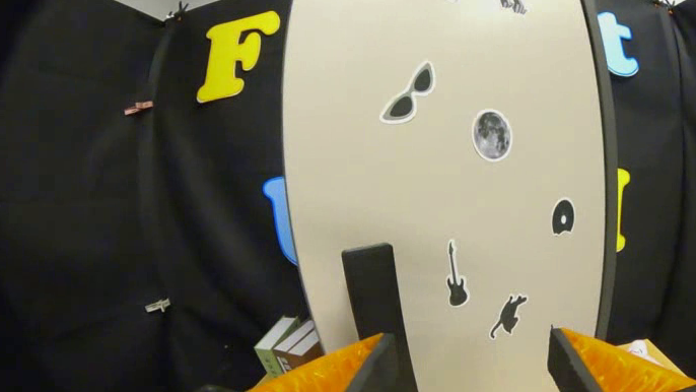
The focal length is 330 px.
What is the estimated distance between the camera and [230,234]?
0.892 m

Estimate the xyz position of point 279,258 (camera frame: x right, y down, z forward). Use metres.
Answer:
(-0.192, 0.185, 0.872)

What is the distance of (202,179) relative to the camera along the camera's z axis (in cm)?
88.8

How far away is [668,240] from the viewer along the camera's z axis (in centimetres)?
59.5

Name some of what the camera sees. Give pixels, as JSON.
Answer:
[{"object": "moon disc", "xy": [492, 134]}, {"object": "handle", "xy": [376, 305]}, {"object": "cabinet door", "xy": [439, 203]}, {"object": "guitar", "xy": [455, 281]}]

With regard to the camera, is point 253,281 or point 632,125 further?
point 253,281

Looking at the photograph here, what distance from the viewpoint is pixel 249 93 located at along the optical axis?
0.848 meters

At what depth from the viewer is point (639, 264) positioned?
642 mm

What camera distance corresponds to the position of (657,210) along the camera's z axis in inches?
23.75

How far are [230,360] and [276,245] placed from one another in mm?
531

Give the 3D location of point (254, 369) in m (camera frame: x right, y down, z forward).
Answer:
(-0.370, 0.629, 0.942)

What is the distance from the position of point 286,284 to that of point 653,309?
3.616ft

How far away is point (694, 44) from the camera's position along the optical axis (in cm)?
44.8

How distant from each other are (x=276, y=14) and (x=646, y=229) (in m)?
1.258

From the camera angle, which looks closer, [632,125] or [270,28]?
[632,125]

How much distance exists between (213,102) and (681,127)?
1313mm

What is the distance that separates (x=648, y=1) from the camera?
0.500 m
